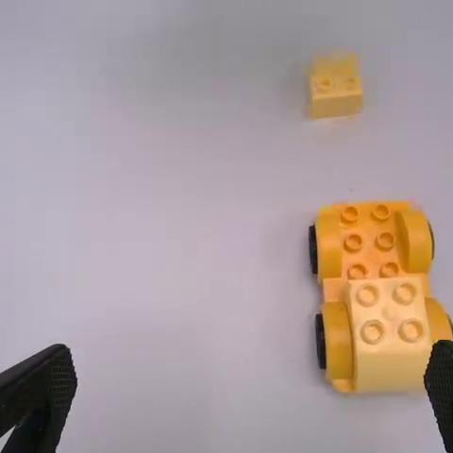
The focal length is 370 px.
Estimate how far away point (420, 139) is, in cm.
23.4
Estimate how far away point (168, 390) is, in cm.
19.5
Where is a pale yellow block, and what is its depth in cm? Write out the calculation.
Pixel: (387, 307)
Opposite edges: (381, 279), (396, 391)
Apparent size = √((396 − 381)² + (391 − 279)²) = 113 px
True size ≈ 4.9 cm
Depth = focal length × true size / apparent size = 370 × 4.9 / 113 = 16.0 cm
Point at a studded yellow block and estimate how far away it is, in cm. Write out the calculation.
Pixel: (334, 80)
Opposite edges: (308, 88), (360, 83)
Apparent size = √((360 − 308)² + (88 − 83)²) = 52 px
True size ≈ 3.3 cm
Depth = focal length × true size / apparent size = 370 × 3.3 / 52 = 23.5 cm
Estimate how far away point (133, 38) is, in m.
0.31
